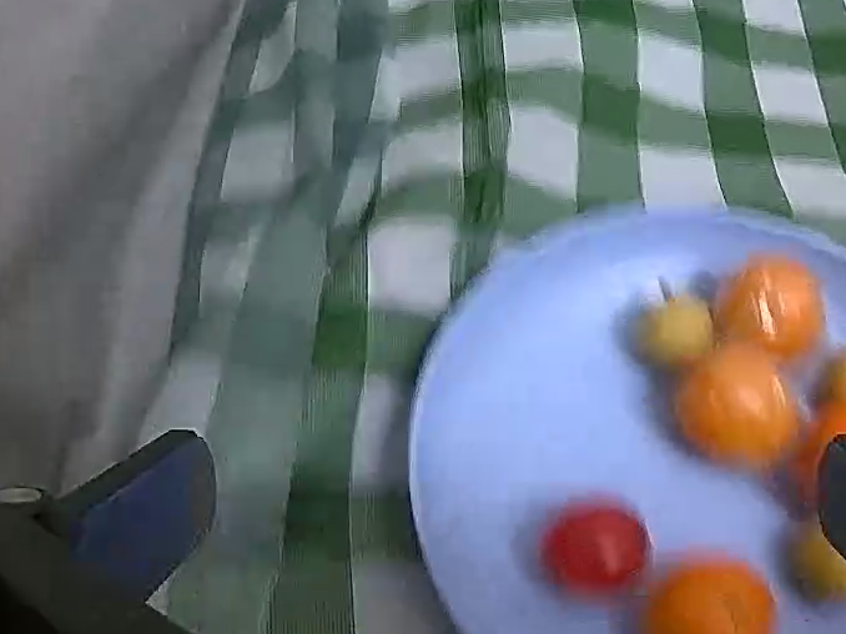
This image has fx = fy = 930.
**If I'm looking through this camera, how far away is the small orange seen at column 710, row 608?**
Around 23.7 cm.

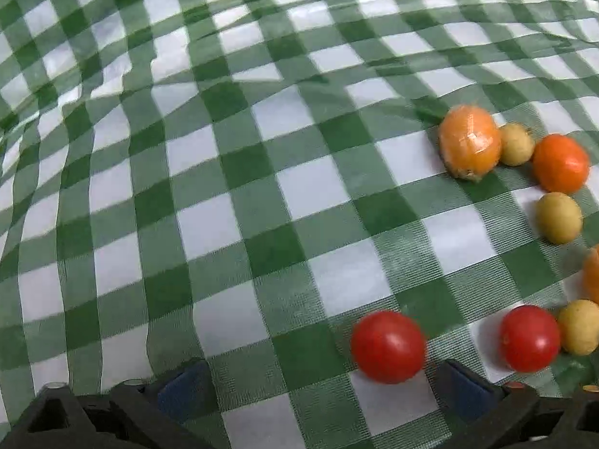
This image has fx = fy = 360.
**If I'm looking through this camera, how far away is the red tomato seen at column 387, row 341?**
Around 13.6 cm.

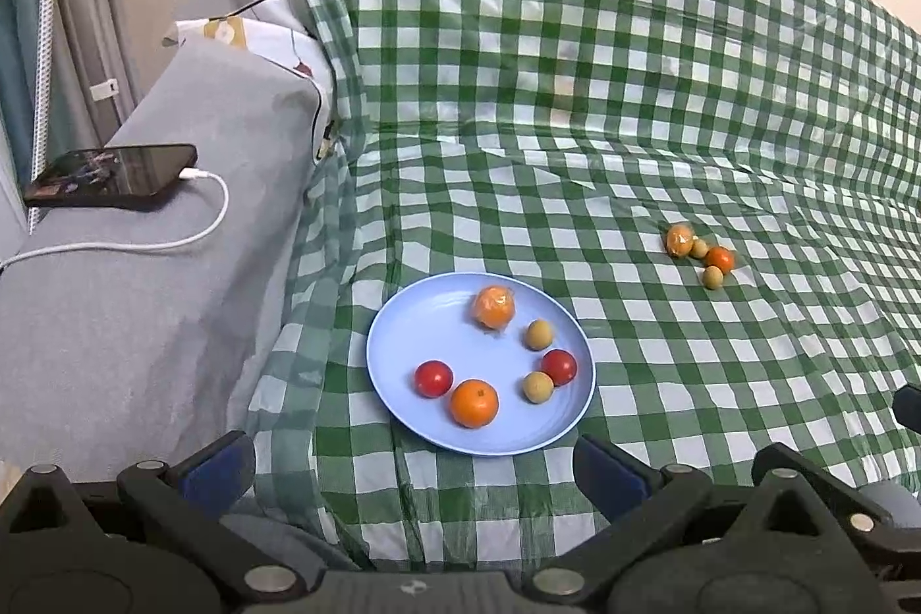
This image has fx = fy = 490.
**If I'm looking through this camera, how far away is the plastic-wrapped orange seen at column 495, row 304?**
Around 44.5 cm.

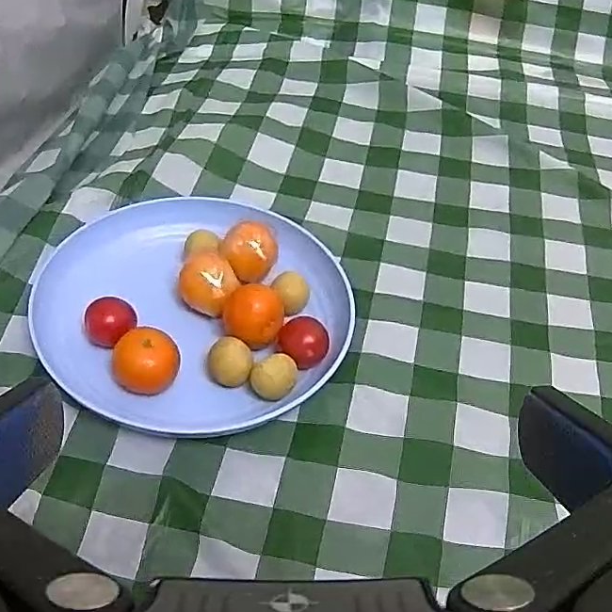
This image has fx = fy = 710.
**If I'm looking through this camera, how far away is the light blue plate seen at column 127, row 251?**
Around 47.4 cm.

